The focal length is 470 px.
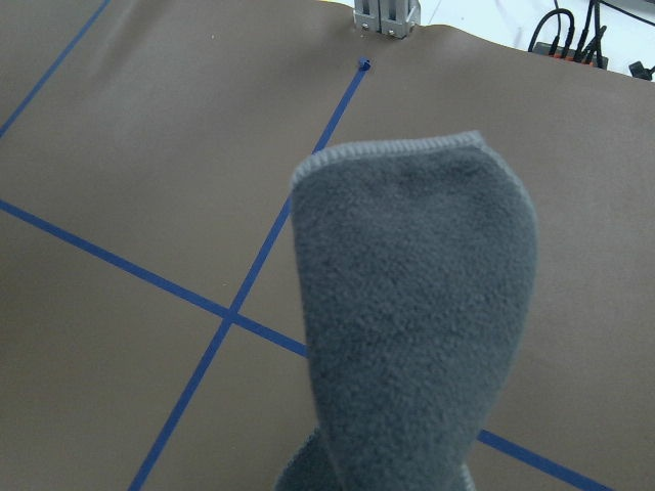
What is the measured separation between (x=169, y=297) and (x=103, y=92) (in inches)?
11.88

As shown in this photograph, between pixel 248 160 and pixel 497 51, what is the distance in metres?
0.307

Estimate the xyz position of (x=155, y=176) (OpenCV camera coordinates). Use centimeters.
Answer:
(-19.7, -7.7, 53.8)

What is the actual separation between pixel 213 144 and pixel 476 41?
0.324 meters

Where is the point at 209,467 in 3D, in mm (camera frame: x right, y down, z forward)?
(-103, 194, 409)

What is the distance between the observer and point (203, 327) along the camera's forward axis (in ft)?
1.510

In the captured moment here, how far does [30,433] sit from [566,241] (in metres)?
0.534

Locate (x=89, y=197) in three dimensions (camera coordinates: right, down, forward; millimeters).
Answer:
(-273, -53, 540)

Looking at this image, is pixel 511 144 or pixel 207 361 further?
pixel 511 144

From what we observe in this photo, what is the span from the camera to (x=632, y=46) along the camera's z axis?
60.3cm

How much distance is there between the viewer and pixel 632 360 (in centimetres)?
39.3

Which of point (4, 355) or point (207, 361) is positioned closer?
point (207, 361)

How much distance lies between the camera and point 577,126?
0.484 metres

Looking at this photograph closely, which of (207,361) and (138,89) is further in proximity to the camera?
(138,89)

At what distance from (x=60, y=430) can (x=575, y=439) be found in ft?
1.485

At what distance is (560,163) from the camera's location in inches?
18.53

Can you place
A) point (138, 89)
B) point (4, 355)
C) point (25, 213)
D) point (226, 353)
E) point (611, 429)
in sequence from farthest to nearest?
point (138, 89) → point (25, 213) → point (4, 355) → point (226, 353) → point (611, 429)

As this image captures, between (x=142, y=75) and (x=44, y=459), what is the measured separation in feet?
1.469

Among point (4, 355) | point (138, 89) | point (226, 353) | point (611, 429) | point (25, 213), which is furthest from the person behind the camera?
point (138, 89)

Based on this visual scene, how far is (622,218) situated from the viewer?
1.444ft

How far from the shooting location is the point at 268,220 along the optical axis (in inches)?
19.49

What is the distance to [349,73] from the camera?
1.817ft

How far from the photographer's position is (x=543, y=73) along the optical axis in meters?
0.514
